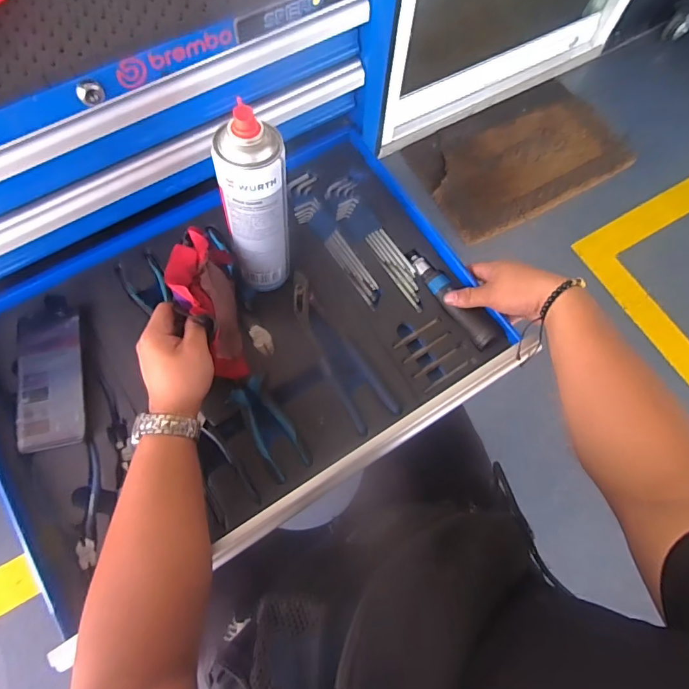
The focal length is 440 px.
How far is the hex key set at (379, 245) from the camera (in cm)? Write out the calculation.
Opposite edges: (335, 181), (417, 312)
Actual size ≈ 21.1 cm
Size in the image = √((417 − 335)² + (312 − 181)²) = 155 px
Distance from the camera = focal length × actual size / size in the image = 440 × 21.1 / 155 = 59.9 cm
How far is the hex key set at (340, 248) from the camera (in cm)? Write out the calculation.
Opposite edges: (295, 177), (371, 308)
Actual size ≈ 20.5 cm
Size in the image = √((371 − 295)² + (308 − 177)²) = 151 px
Distance from the camera = focal length × actual size / size in the image = 440 × 20.5 / 151 = 59.7 cm
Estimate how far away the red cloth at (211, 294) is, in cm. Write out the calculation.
Opposite edges: (191, 226), (216, 376)
Actual size ≈ 16.8 cm
Size in the image = √((216 − 191)² + (376 − 226)²) = 152 px
Distance from the camera = focal length × actual size / size in the image = 440 × 16.8 / 152 = 48.6 cm
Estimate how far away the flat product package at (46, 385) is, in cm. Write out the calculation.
Opposite edges: (51, 297), (50, 449)
Actual size ≈ 17.9 cm
Size in the image = √((51 − 50)² + (449 − 297)²) = 152 px
Distance from the camera = focal length × actual size / size in the image = 440 × 17.9 / 152 = 51.8 cm
